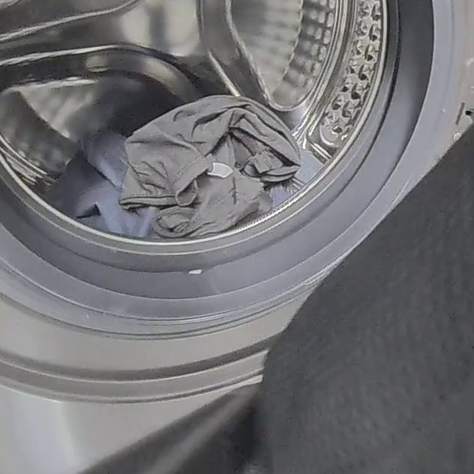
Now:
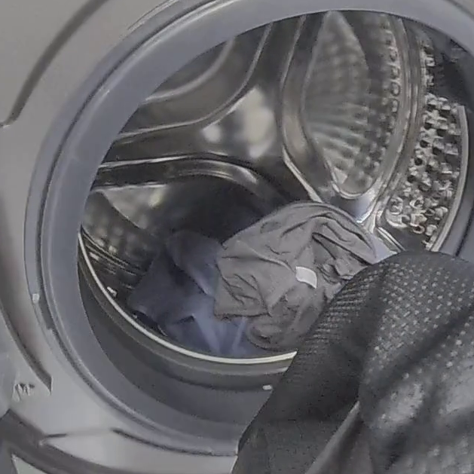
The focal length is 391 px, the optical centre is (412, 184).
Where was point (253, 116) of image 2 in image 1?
[180, 13]
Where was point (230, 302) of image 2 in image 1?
[137, 191]
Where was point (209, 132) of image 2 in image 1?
[134, 26]
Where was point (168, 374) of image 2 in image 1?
[53, 241]
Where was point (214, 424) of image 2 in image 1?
[102, 291]
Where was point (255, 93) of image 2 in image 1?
out of view
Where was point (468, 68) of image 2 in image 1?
out of view
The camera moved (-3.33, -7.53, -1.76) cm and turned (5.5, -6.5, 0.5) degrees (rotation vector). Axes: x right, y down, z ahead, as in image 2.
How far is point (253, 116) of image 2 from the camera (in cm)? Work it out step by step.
In image 1: (180, 13)
Lens distortion: too large to triangulate
Estimated depth ≈ 41.9 cm
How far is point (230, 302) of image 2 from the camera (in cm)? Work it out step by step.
In image 1: (137, 191)
Lens distortion: too large to triangulate
Estimated depth ≈ 34.7 cm
